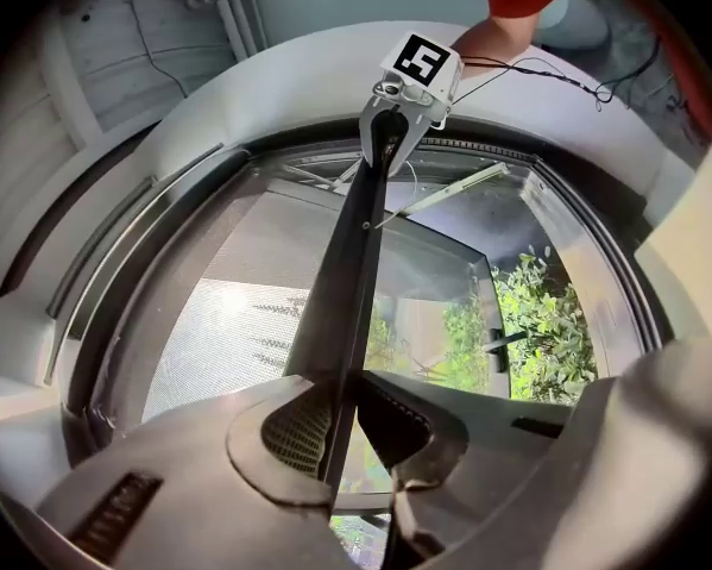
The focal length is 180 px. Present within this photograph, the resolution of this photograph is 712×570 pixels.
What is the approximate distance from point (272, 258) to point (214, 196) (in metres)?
0.20

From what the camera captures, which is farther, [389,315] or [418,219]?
[418,219]

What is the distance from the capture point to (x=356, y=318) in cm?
11.7

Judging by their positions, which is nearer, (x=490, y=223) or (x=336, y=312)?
(x=336, y=312)

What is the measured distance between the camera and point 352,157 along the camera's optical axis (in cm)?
38.8

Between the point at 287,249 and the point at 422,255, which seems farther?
the point at 422,255

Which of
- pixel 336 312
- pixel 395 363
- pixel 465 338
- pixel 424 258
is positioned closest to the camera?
pixel 336 312

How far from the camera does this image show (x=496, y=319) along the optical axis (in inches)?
17.63

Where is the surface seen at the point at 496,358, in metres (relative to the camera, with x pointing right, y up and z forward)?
(0.374, -0.196, 0.392)

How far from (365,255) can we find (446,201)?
474 mm

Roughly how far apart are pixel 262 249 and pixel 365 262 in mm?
332

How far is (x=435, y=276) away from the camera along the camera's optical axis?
500 millimetres

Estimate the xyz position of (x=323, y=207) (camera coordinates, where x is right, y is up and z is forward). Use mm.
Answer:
(-94, 230, 500)

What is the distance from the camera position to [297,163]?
16.20 inches

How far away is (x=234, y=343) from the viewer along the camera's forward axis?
266 millimetres

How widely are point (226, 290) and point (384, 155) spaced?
0.37m

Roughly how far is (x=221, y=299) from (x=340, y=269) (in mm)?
298

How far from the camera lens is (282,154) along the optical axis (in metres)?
0.38

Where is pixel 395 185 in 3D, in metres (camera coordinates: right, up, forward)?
(0.111, 0.278, 0.457)

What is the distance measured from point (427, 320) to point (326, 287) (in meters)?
0.37

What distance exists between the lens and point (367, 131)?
21.2cm

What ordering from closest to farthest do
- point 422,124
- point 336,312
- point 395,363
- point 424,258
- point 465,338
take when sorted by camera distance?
point 336,312, point 422,124, point 395,363, point 465,338, point 424,258

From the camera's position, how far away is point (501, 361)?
38.3 cm
